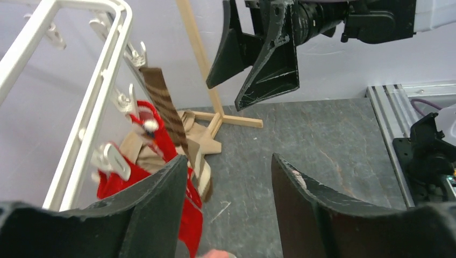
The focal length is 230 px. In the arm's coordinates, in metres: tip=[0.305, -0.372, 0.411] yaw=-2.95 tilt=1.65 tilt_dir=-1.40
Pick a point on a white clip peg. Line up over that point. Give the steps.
White clip peg: at (108, 160)
Going straight down, the gripper lands: below the picture
Error right in the picture ≈ -0.121 m
Error up in the picture ≈ 0.039 m
Picture right, in the arm's axes = (cos(yaw), sin(yaw)) = (cos(-2.95), sin(-2.95)) = (-0.982, -0.190)
Picture up, in the arm's axes = (-sin(yaw), cos(yaw)) = (0.190, -0.982)
Move = error right * picture right + error up * picture up = -0.121 * (-0.982, -0.190) + 0.039 * (0.190, -0.982) = (0.126, -0.015) m
New position = tip + move = (0.305, -0.372) + (0.126, -0.015) = (0.431, -0.387) m
Length of the move = sqrt(0.126^2 + (-0.015)^2) = 0.127 m
Lined up before the move (within 0.02 m)? 0.127 >= 0.02, so no
